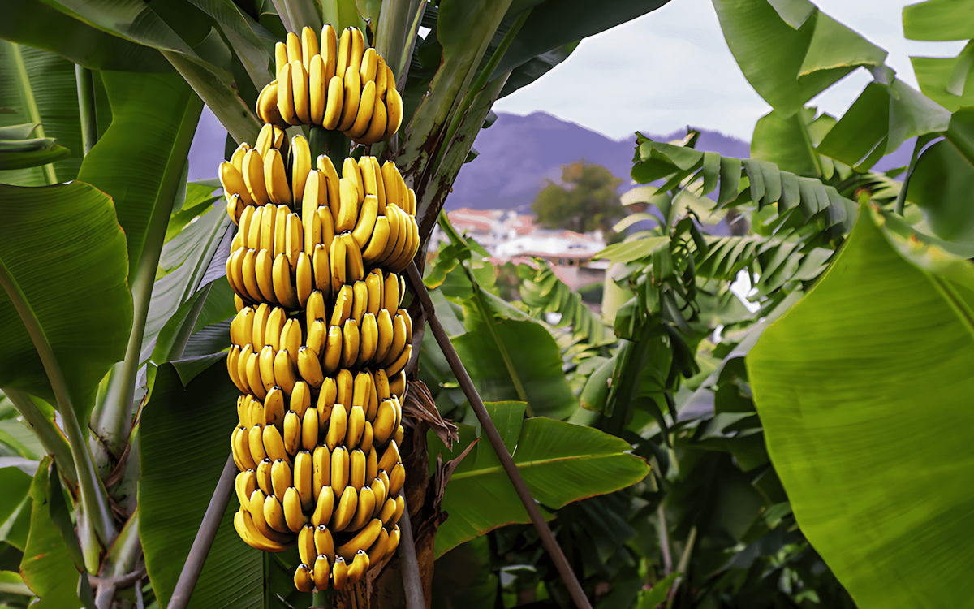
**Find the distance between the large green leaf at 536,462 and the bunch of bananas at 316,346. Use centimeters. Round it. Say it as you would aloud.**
one hundred thirty centimetres

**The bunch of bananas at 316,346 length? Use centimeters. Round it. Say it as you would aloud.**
one hundred fifteen centimetres

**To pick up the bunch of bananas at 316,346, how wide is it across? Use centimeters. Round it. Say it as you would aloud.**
thirty-seven centimetres

